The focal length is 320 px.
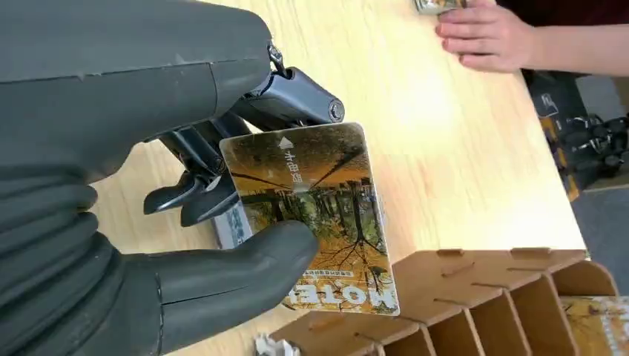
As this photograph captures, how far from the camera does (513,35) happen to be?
0.428m

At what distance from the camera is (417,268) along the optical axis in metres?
0.277

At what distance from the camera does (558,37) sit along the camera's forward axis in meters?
0.441

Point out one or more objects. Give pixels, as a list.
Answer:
- wooden rack (511, 297)
- card (319, 215)

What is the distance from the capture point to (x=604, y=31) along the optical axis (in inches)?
16.84

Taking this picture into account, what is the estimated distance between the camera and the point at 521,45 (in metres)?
0.439

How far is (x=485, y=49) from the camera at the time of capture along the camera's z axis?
427mm

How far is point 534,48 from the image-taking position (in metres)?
0.448

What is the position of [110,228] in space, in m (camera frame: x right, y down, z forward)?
(-0.137, 0.032, 0.206)

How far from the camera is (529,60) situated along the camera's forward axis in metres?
0.457

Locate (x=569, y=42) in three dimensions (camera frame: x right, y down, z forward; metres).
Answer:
(0.348, -0.191, 0.438)
